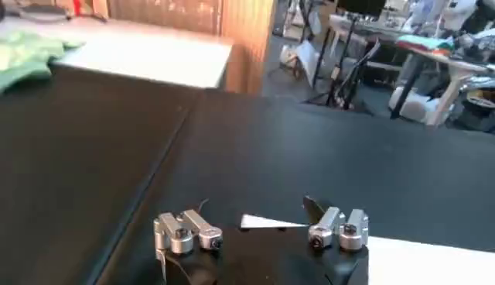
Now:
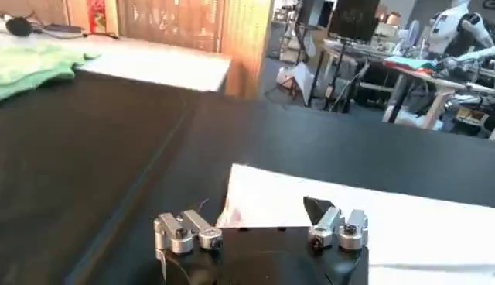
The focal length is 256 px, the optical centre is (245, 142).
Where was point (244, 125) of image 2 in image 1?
[251, 135]
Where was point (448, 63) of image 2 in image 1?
[464, 41]
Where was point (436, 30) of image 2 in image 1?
[453, 4]
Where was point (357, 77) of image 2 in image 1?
[366, 57]
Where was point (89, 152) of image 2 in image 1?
[59, 187]
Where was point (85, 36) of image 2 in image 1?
[69, 18]
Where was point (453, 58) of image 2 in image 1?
[470, 35]
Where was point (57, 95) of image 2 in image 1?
[28, 101]
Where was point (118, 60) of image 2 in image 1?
[106, 49]
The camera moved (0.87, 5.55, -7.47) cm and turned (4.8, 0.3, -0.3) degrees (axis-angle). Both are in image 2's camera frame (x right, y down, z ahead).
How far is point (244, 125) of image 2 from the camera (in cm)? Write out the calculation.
In image 1: (251, 135)
Lens distortion: small
Without the rotation = (251, 135) rotated by (-4.8, -0.3, 0.3) degrees = (250, 156)
Shift in y = 156 − 125 = 31 px
Pixels from centre = 156 − 142 = 14 px
Depth = (focal length × move down − pixels from centre × move ahead) ÷ shift = (256 × 5.55 − 14 × (-7.47)) ÷ 31 = (1420.8 − (-104.58)) ÷ 31 = 1525.38 ÷ 31 = 49.2 cm
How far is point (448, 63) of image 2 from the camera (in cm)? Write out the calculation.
In image 1: (464, 41)
Lens distortion: small
Without the rotation = (464, 41) rotated by (-4.8, -0.3, 0.3) degrees = (456, 67)
Shift in x = 456 − 448 = 8 px, too small to triangulate
Depth ≈ 244.2 cm
